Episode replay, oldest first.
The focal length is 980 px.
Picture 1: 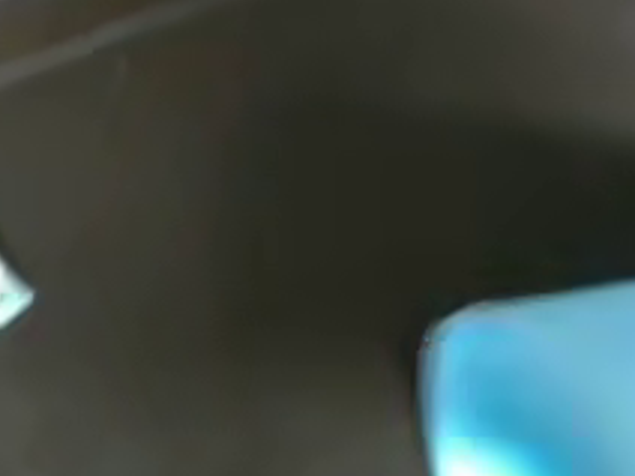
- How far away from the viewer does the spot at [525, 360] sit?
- Approximately 4.7 inches.
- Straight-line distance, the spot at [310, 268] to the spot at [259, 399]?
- It's about 1.1 inches.
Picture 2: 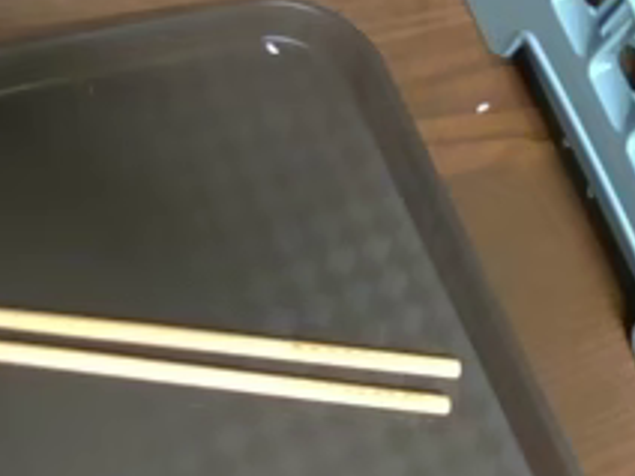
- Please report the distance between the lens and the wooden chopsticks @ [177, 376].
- It's roughly 15.3 inches from the lens.
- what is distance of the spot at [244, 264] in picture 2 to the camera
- Depth: 16.2 inches.
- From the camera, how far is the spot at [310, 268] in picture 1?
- It's 7.9 inches away.
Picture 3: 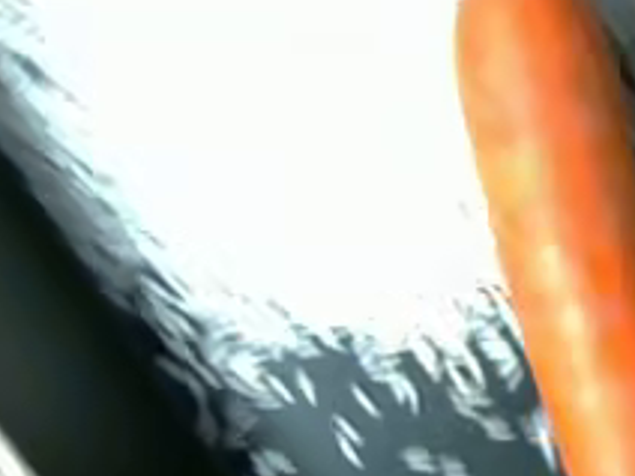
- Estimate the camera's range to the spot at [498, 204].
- Looks like 6.5 inches.
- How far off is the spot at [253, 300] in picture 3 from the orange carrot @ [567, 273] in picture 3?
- About 3.0 inches, straight-line.
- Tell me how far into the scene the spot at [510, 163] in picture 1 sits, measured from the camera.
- About 7.8 inches from the camera.
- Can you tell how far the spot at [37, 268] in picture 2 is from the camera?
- Depth: 15.5 inches.
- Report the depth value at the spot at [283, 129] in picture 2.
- Its depth is about 17.3 inches.
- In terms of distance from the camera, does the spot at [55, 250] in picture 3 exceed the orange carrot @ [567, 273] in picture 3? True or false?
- True
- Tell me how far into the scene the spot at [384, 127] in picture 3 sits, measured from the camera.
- I'd say 7.7 inches.
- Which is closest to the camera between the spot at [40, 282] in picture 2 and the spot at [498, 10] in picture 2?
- That's the spot at [40, 282] in picture 2.
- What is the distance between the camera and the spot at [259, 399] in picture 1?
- The depth is 7.7 inches.
